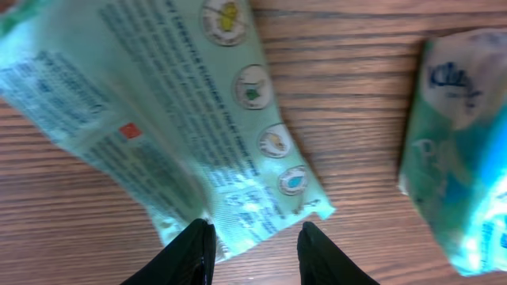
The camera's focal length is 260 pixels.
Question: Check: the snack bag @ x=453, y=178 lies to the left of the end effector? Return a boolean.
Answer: False

